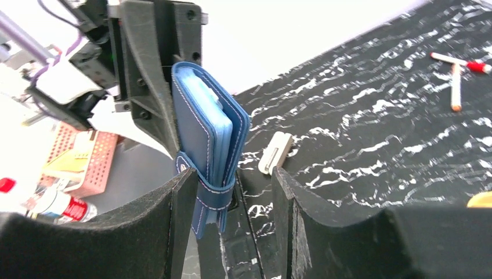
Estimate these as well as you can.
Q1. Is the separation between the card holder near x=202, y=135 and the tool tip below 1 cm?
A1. No.

